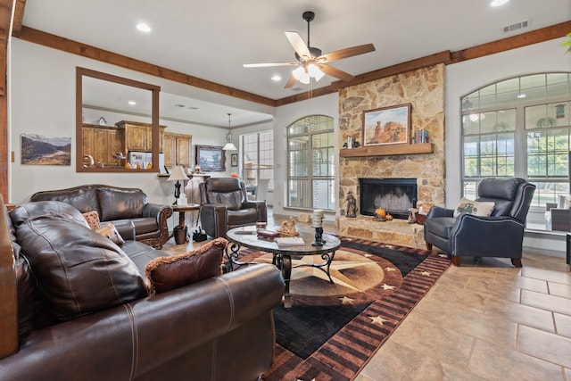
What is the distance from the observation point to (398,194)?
5.30 m

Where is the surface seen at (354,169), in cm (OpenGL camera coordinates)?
(141, 42, -575)

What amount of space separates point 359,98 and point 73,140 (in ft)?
16.0

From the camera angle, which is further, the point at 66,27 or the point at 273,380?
the point at 66,27

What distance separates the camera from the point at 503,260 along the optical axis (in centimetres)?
352

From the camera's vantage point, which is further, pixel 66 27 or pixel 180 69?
pixel 180 69

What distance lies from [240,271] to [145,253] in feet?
4.76

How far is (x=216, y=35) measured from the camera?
3795 millimetres

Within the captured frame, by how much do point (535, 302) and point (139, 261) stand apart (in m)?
3.20

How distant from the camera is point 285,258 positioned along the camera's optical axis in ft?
7.87

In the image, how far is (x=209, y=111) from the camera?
7621mm

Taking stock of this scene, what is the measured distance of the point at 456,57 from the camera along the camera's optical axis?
4527 millimetres

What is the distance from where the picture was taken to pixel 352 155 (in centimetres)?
555

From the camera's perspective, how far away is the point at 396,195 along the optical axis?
17.5ft

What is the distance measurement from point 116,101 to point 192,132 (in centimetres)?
262

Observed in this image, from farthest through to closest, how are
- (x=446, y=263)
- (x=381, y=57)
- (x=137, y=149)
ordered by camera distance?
(x=137, y=149) > (x=381, y=57) > (x=446, y=263)

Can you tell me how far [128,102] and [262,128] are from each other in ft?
12.8

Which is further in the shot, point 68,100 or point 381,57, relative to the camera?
point 381,57

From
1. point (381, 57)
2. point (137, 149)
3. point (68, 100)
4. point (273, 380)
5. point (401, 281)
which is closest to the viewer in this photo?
point (273, 380)

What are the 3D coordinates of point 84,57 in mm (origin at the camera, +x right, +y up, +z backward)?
(-2897, 1914, -4070)

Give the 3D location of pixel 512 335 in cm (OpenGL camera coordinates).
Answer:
(150, -95, -187)

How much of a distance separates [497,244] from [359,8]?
121 inches

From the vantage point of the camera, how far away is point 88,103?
6715 mm
